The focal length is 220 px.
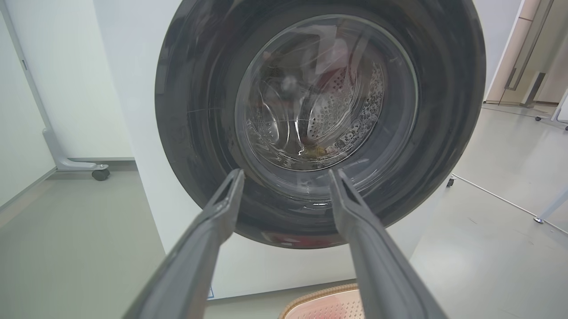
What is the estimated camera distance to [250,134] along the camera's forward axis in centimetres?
35.5

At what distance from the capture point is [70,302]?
50.6 centimetres

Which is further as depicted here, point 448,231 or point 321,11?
point 448,231

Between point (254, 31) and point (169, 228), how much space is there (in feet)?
1.187

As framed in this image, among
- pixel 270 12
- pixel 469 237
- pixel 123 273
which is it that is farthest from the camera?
pixel 469 237

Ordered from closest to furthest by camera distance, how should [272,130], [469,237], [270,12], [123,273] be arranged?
[270,12], [272,130], [123,273], [469,237]

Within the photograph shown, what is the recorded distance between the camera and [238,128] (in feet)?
1.096

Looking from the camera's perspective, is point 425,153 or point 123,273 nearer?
point 425,153

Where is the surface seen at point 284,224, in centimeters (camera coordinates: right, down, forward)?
(0.1, 10.5, 40.7)

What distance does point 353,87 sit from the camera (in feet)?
1.187

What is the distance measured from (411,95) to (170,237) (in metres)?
0.503

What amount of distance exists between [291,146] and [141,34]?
26.8 cm

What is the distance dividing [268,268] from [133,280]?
1.282 ft

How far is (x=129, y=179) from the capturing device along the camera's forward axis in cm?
100.9

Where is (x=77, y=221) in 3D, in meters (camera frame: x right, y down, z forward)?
(-0.744, 0.192, 0.743)

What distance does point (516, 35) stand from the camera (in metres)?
0.320

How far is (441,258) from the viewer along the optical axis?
0.723 m

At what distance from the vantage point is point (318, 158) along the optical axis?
1.391ft

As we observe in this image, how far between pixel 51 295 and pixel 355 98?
0.867 meters

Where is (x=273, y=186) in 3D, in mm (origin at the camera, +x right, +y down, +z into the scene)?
(-20, 33, 395)

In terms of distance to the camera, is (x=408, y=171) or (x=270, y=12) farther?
(x=408, y=171)

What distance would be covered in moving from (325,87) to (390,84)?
0.108 meters

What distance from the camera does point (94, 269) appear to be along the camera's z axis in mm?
593
